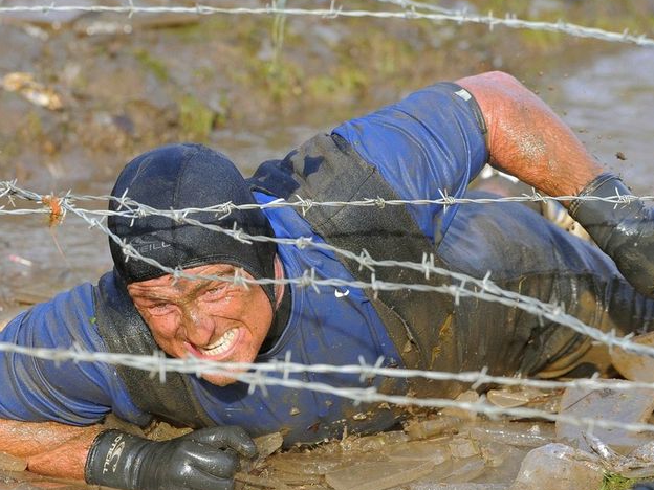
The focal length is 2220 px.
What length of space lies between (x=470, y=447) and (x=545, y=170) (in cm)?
113

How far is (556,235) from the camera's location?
9873mm

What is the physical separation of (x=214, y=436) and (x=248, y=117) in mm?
11215

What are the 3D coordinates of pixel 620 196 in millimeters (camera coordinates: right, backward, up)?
(1002, -7549, 166)

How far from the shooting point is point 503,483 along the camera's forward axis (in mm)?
8178

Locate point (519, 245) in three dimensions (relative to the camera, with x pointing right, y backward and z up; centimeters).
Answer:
(82, -948, 0)

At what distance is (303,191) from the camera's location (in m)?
8.19

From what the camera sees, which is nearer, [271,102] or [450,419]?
[450,419]

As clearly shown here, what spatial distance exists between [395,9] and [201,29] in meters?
3.68

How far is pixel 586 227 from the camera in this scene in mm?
8552

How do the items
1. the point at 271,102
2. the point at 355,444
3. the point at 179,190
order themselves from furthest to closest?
1. the point at 271,102
2. the point at 355,444
3. the point at 179,190

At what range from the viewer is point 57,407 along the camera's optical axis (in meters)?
8.31

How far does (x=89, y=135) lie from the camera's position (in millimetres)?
17039

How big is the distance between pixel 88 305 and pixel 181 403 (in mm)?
504

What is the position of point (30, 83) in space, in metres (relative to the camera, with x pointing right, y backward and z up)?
(-2.33, -17.48, 1.27)

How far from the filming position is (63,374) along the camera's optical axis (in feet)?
26.4

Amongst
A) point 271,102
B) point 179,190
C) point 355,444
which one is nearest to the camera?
point 179,190

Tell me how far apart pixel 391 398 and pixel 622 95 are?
1686cm

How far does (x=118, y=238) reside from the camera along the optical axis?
7105 millimetres

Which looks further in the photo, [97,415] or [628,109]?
[628,109]

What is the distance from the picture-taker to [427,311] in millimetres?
8332

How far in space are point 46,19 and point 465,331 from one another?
35.5ft

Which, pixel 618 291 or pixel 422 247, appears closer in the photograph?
pixel 422 247
